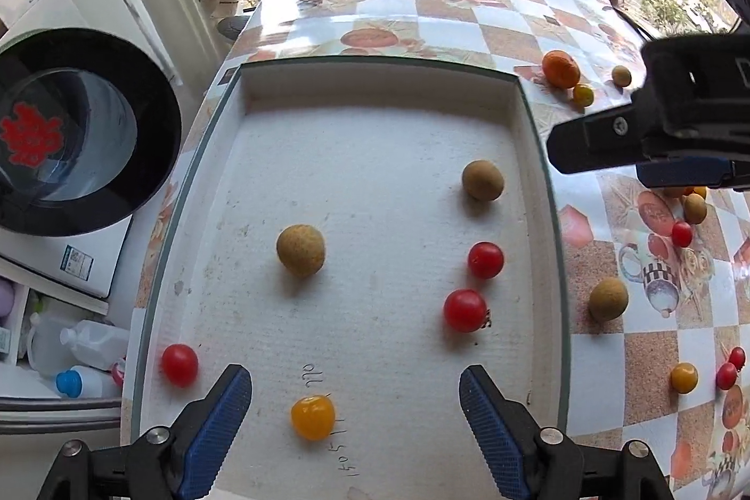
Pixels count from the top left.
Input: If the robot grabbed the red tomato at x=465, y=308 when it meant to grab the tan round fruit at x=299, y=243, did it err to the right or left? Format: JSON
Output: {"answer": "right"}
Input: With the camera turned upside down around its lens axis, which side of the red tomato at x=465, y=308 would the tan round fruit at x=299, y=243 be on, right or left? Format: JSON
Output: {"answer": "right"}
